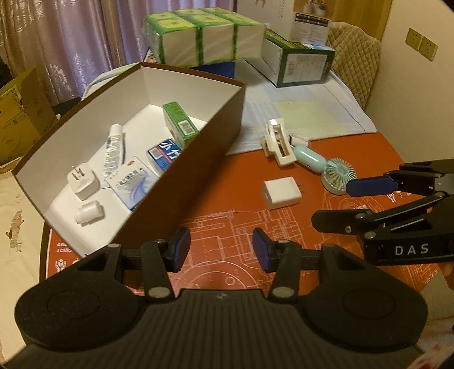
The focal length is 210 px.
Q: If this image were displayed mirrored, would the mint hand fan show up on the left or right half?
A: Left
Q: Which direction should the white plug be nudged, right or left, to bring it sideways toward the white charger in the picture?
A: Right
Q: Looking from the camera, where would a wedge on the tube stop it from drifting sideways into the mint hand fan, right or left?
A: Right
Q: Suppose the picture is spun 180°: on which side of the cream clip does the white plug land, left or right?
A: Right
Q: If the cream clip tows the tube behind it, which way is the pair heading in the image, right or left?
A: Right
